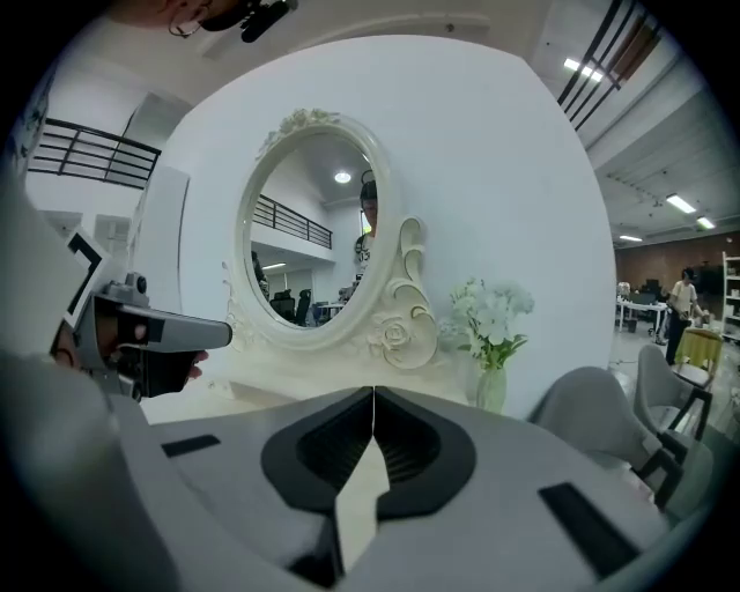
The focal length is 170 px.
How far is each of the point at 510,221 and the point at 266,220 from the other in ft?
2.228

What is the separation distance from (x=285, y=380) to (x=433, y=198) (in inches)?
20.71

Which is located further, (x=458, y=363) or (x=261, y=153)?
(x=261, y=153)

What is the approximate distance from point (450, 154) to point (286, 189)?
47.8 cm

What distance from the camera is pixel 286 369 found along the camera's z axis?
0.425 m

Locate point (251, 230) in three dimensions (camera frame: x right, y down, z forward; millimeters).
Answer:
(-409, -226, 501)

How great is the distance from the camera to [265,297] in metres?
0.494

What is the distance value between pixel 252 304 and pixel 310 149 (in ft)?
1.655

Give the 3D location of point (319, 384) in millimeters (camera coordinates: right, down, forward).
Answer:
(-116, 192, 352)

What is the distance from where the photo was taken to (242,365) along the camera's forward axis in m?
0.493

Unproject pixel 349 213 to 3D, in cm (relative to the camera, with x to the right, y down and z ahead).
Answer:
(-5.7, -21.0, 40.9)

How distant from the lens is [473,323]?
0.729 feet

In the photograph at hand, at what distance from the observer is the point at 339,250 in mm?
425

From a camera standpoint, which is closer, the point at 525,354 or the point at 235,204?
the point at 525,354

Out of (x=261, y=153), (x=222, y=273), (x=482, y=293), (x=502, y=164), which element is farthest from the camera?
(x=222, y=273)

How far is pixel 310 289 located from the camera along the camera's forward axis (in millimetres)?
456

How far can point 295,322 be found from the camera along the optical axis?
0.459 m

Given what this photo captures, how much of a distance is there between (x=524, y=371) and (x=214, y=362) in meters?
1.089

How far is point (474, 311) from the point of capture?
0.225m

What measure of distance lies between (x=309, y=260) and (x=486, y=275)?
0.433 m

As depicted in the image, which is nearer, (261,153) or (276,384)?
(276,384)

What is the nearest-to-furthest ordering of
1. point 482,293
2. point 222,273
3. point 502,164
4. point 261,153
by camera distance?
point 482,293 < point 502,164 < point 261,153 < point 222,273

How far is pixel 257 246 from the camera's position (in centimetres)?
50.2
